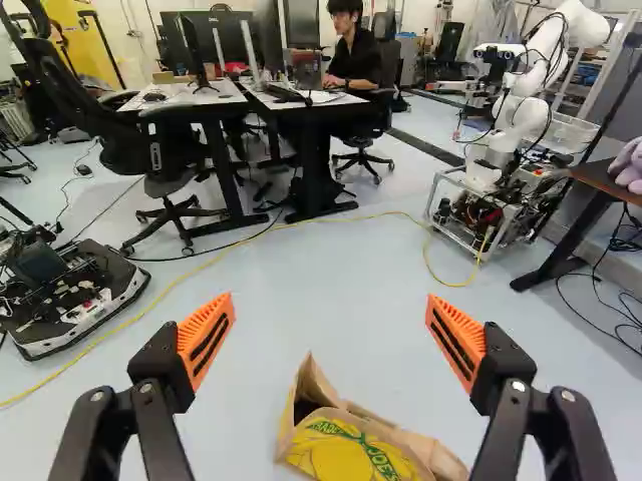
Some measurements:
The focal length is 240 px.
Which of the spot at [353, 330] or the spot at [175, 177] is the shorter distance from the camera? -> the spot at [353, 330]
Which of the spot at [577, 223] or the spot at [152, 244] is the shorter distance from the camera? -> the spot at [577, 223]
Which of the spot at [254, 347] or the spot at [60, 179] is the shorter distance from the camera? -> the spot at [254, 347]
